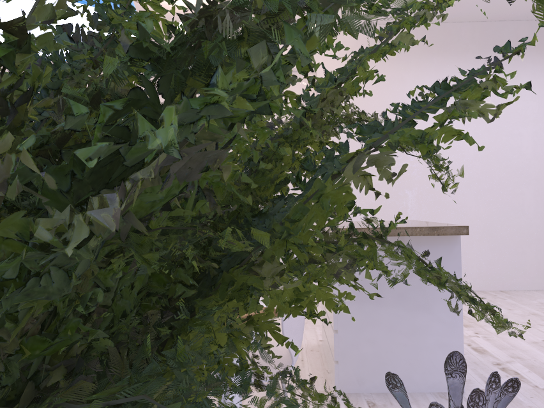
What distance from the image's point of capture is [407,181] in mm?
6173

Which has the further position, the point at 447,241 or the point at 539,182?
the point at 539,182

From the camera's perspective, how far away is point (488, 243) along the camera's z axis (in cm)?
615

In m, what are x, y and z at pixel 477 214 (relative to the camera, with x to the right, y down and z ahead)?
(2.23, 0.12, 6.15)

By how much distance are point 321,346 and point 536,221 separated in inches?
137

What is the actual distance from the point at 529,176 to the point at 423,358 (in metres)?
3.98

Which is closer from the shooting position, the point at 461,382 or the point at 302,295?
the point at 302,295

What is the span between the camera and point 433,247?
289 centimetres

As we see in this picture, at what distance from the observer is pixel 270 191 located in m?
0.23

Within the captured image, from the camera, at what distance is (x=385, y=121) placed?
22 cm

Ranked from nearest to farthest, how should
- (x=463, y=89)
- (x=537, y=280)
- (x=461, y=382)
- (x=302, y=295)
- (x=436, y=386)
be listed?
(x=463, y=89) → (x=302, y=295) → (x=461, y=382) → (x=436, y=386) → (x=537, y=280)

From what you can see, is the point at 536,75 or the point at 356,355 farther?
the point at 536,75

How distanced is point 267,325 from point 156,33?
5.3 inches

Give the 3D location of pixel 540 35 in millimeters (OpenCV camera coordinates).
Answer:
(2918, -1832, 6143)

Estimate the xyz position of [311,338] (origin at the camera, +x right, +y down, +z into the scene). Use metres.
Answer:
(0.28, 0.97, 4.11)

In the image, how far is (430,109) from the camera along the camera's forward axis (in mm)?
215

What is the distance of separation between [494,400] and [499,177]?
6095 mm

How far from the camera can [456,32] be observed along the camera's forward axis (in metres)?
6.17

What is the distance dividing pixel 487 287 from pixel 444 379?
141 inches

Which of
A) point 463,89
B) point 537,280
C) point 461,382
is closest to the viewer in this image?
point 463,89

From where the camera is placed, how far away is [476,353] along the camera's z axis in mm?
3613

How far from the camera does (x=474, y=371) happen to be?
3.22 meters

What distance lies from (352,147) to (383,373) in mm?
3629
